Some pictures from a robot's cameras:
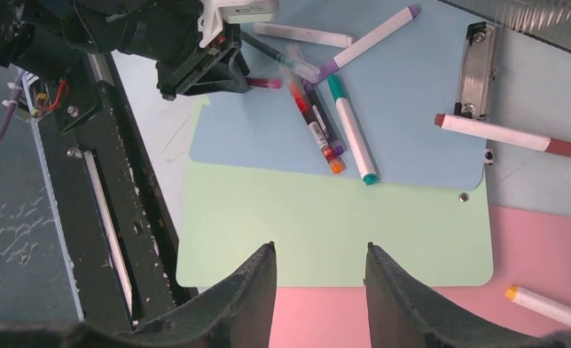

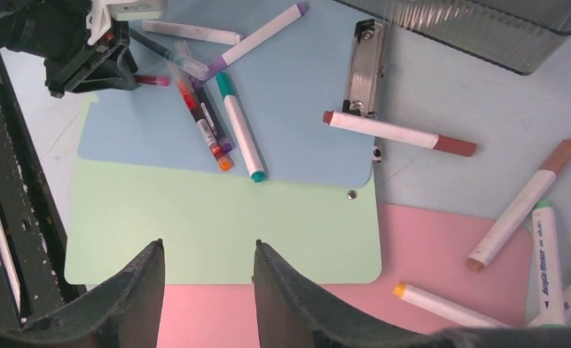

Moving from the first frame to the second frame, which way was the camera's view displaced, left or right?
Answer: right
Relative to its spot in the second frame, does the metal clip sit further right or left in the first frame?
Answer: right
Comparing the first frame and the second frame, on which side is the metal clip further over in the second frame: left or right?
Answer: left
